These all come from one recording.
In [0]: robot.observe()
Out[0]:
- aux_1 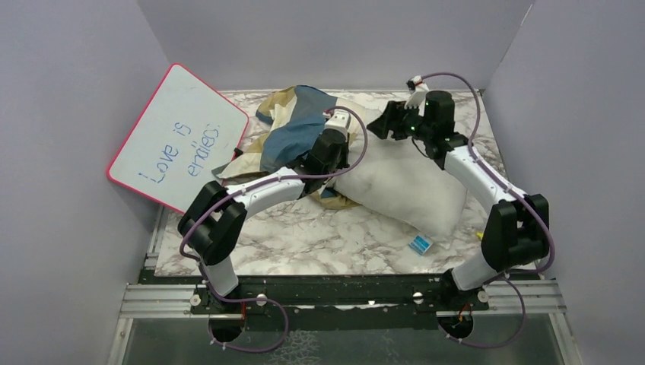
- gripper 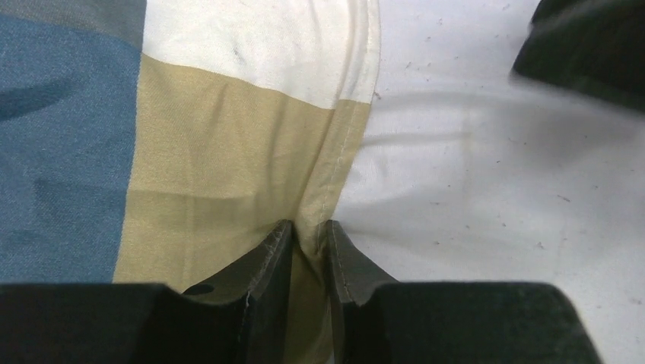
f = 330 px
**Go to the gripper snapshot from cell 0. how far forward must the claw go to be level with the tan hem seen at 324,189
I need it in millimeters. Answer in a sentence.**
Measured along the approach axis, the fingertips are short of the tan hem seen at 324,189 by 6 mm.

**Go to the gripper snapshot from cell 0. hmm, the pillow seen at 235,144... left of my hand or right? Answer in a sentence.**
Measured against the claw, the pillow seen at 235,144 lies left.

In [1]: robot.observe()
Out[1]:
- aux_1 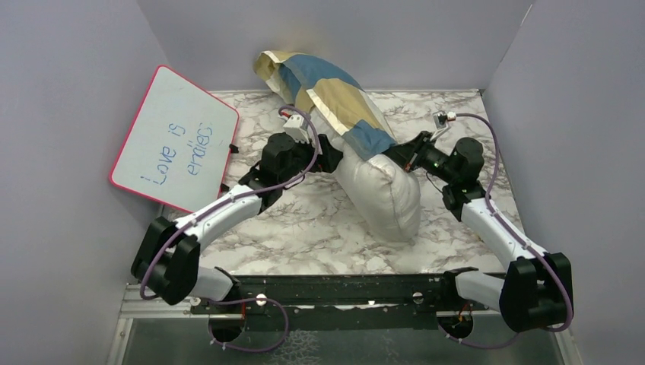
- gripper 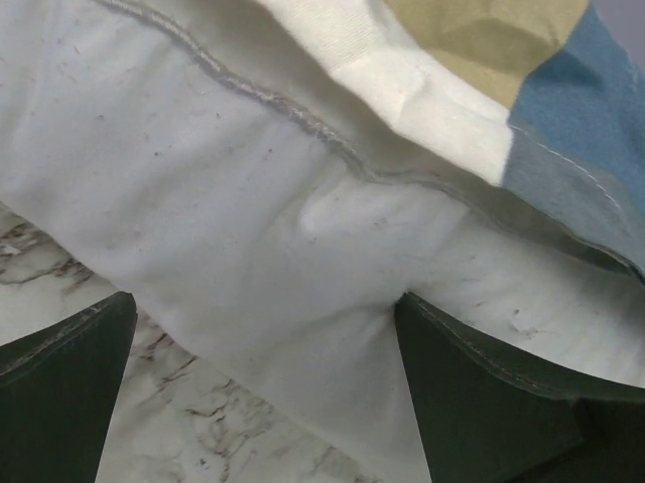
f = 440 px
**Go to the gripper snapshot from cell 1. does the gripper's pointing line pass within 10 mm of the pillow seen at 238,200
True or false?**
False.

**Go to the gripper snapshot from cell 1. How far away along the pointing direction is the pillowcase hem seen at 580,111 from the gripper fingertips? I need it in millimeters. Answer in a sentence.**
The pillowcase hem seen at 580,111 lies ahead of the gripper tips, along the gripper axis, by 23 mm.

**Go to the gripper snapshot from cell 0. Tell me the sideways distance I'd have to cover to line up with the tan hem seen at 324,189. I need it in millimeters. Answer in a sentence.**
The side offset from the fingertips to the tan hem seen at 324,189 works out to 6 mm to the right.

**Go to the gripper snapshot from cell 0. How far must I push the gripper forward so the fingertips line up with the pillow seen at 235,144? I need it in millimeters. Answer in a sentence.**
The forward distance from the fingertips along the tool axis to the pillow seen at 235,144 is 21 mm.

